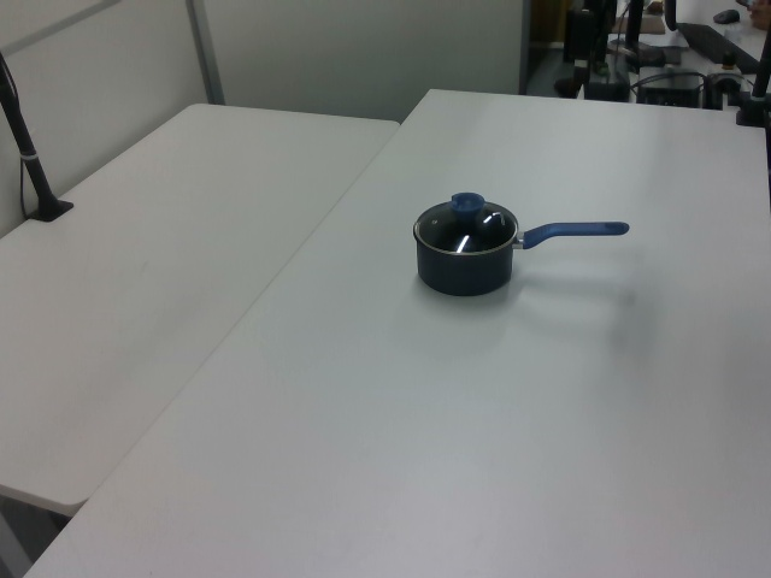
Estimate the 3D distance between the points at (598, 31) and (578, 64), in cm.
4.7
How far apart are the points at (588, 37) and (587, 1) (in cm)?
5.1
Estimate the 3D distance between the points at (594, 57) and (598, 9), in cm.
12.4
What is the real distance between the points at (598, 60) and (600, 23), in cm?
10.6
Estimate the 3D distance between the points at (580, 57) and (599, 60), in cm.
12.5
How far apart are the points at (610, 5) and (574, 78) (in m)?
0.11
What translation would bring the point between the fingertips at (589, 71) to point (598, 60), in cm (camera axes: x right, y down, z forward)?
2.0, -2.4, 2.9
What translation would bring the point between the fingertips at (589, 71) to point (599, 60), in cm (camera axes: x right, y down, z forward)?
2.2, -2.4, 2.8
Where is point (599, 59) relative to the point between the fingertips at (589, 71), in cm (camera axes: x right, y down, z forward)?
2.2, -2.6, 2.7
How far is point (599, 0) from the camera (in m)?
0.96
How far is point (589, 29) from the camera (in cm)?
95.4
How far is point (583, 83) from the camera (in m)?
1.02
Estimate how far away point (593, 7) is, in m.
0.97
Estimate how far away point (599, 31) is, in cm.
98.4
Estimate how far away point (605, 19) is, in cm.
98.2
